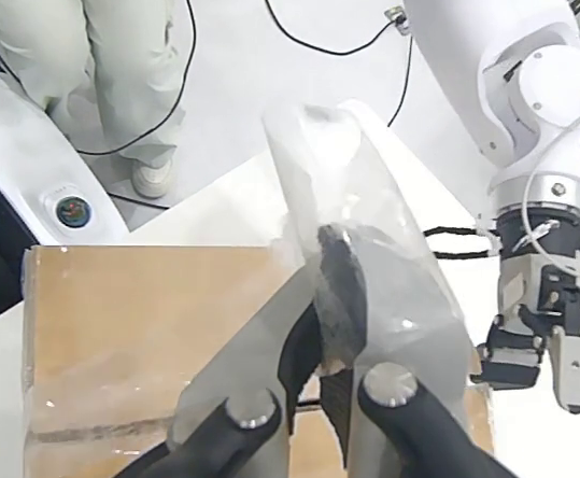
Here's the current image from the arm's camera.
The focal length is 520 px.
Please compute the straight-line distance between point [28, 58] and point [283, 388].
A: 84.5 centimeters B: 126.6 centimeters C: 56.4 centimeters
A: 84.5 centimeters

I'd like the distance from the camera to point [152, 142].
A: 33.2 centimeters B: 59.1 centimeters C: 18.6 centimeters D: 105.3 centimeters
D: 105.3 centimeters

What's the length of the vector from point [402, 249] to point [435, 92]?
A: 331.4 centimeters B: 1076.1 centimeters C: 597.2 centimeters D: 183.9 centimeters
D: 183.9 centimeters

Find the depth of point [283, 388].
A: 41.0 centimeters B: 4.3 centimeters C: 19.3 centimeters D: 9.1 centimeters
D: 9.1 centimeters

